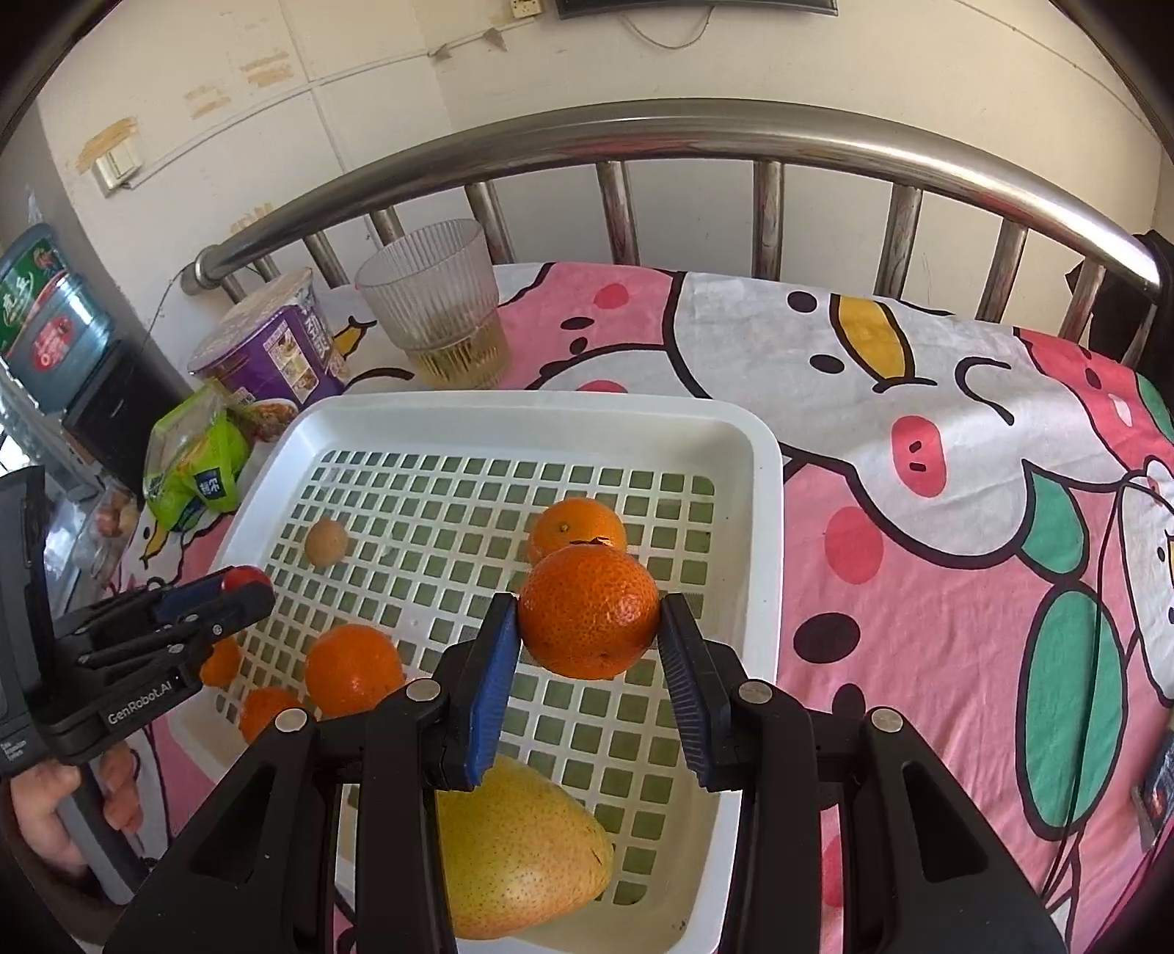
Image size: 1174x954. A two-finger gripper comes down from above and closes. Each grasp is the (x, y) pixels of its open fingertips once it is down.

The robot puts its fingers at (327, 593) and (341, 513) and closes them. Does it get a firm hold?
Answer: Yes

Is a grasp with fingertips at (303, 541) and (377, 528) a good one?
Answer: Yes

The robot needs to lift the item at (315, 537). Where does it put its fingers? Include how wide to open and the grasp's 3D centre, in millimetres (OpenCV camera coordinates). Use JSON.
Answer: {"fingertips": [[310, 585], [360, 516]], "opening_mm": 50, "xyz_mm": [-142, 35, 229]}

